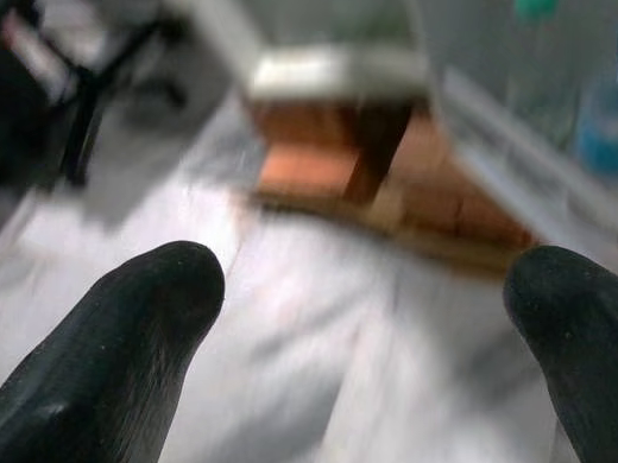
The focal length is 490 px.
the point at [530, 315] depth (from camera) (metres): 0.089
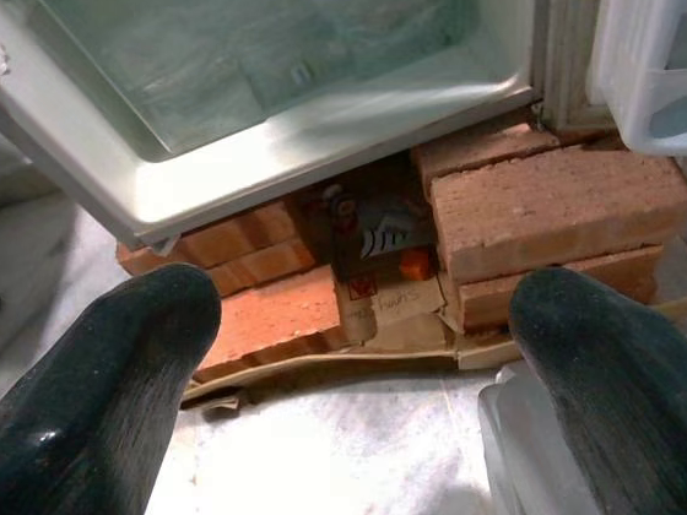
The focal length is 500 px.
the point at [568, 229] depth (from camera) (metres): 0.438
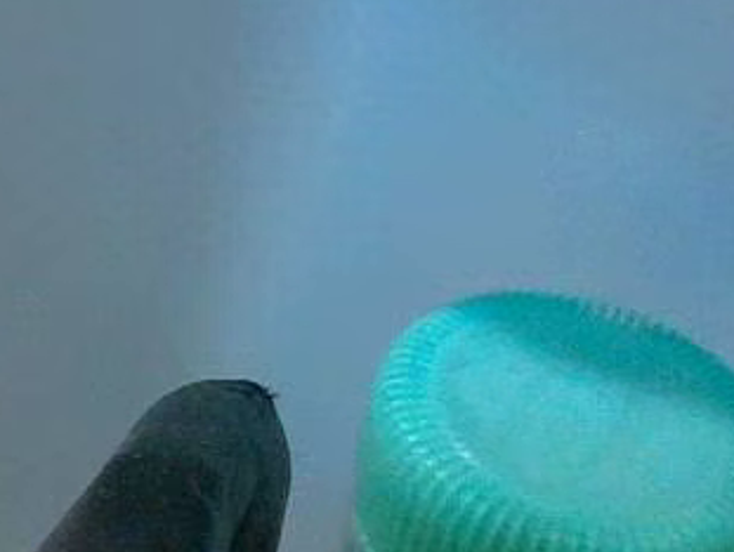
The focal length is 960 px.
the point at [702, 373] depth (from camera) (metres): 0.077
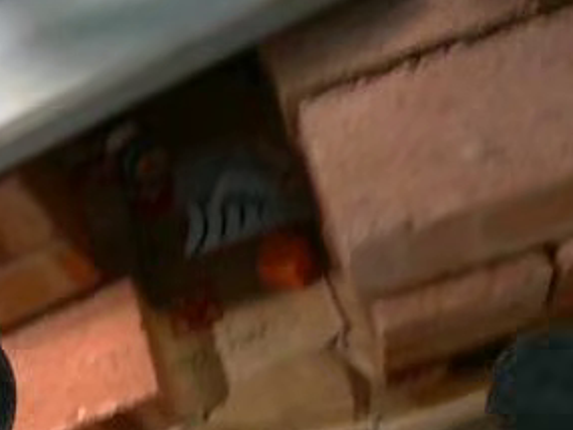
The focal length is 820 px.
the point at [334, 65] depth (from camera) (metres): 0.435
